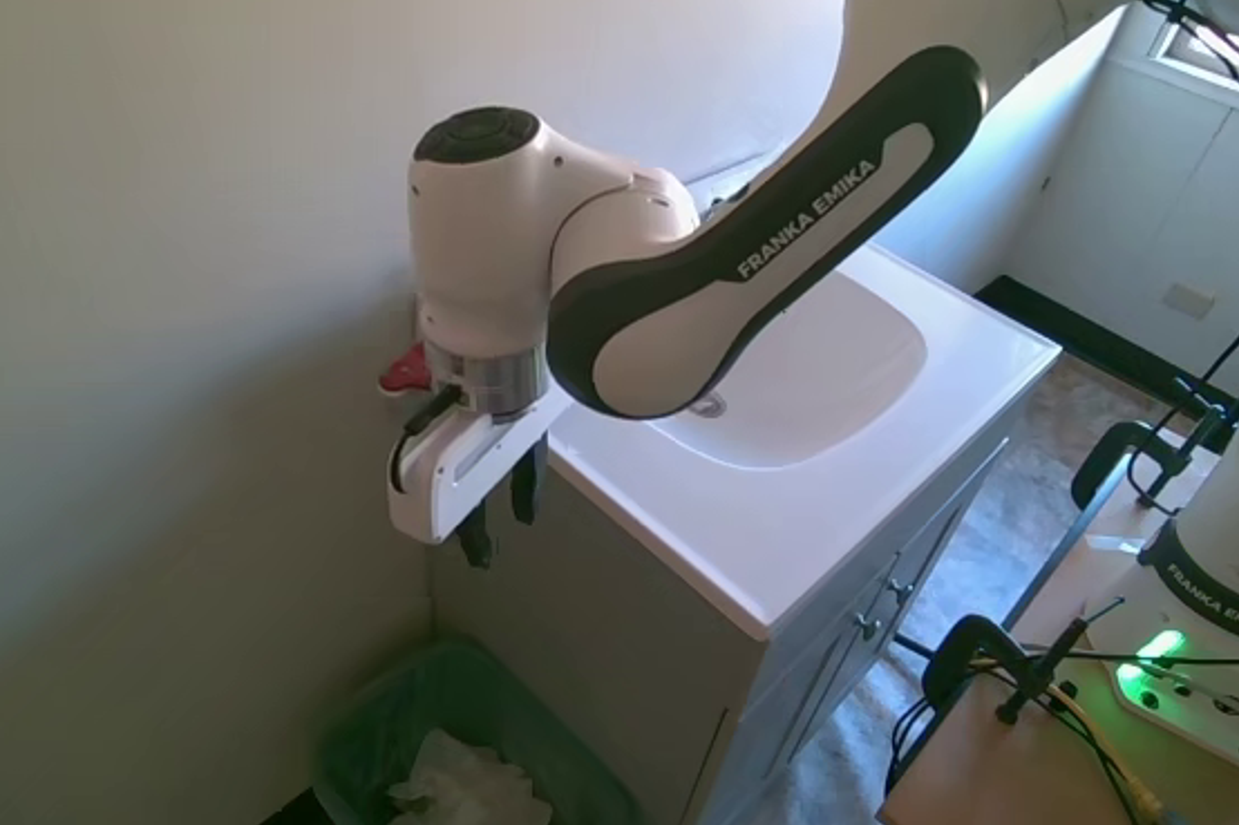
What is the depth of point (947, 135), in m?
0.434
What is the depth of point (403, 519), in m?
0.586
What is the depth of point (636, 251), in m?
0.471
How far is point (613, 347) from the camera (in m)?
0.456
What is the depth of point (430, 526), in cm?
58.1
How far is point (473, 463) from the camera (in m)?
0.600
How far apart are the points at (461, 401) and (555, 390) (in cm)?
11.0
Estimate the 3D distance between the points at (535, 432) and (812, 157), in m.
0.320
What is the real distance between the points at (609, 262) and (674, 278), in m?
0.042
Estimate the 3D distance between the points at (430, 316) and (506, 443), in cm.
11.8
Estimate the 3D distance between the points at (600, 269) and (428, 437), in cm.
17.3
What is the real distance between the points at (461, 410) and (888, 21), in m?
0.340
